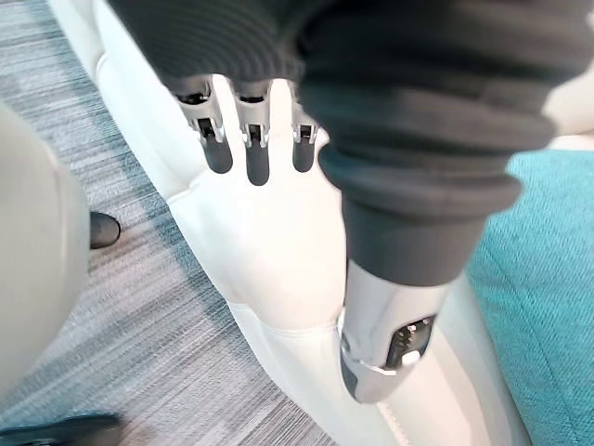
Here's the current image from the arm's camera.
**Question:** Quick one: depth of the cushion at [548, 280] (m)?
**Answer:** 0.213 meters.

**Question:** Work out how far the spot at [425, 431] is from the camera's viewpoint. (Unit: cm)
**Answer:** 22.0 centimeters.

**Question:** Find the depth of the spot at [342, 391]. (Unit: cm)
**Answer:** 29.2 centimeters.

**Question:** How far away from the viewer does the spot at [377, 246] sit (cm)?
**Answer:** 6.2 centimeters.

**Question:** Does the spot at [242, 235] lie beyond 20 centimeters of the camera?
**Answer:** Yes.

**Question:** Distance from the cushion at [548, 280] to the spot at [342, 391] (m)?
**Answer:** 0.210 meters.

